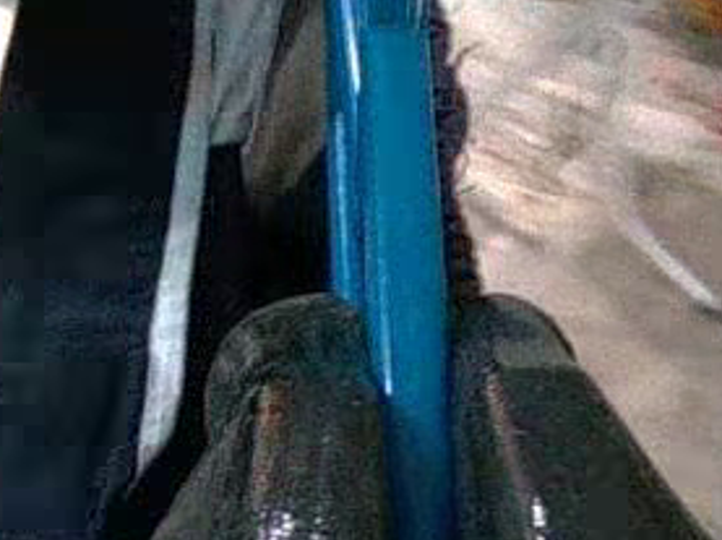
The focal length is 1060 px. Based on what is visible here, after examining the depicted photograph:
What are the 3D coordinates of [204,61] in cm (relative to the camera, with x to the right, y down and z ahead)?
(-2.3, -3.1, 15.9)

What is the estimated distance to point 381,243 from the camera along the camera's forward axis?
0.087m

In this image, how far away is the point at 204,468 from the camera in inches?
2.81

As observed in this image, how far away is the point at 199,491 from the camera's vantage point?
6.9 centimetres

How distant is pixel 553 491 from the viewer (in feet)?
0.211

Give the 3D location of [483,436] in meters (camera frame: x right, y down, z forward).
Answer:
(0.008, 0.011, 0.071)

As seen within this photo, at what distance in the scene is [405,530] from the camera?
0.071 meters

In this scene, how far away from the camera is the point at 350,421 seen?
7.1cm

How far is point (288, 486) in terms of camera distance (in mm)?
65

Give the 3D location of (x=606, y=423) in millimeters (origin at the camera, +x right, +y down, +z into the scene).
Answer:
(17, 10, 71)

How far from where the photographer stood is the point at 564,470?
0.066 meters

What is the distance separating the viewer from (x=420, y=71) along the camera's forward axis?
3.94 inches
